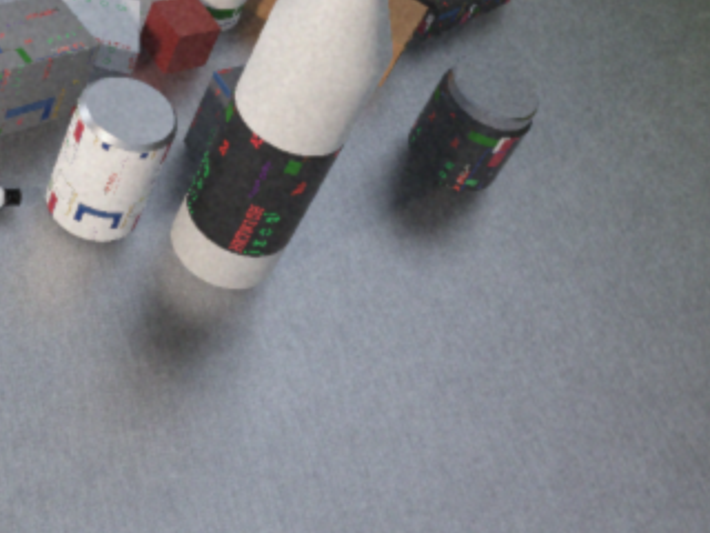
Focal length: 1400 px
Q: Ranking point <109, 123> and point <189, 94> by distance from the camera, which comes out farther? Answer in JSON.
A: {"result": "point <189, 94>"}
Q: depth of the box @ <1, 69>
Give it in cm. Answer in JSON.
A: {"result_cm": 101.5}
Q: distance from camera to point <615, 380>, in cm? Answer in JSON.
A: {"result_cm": 118.2}
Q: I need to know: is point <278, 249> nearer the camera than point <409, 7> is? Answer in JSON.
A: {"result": true}
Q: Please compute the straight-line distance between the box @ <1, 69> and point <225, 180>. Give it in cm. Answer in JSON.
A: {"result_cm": 18.7}
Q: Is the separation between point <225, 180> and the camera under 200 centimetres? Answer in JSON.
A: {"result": true}
